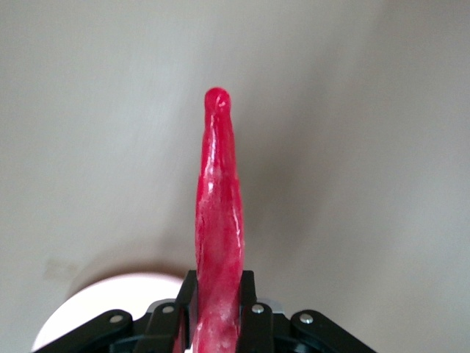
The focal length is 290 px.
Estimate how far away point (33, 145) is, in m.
0.256
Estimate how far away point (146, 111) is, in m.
0.260
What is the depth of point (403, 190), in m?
0.302
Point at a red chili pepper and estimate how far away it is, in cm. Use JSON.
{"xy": [218, 220], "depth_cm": 13.5}
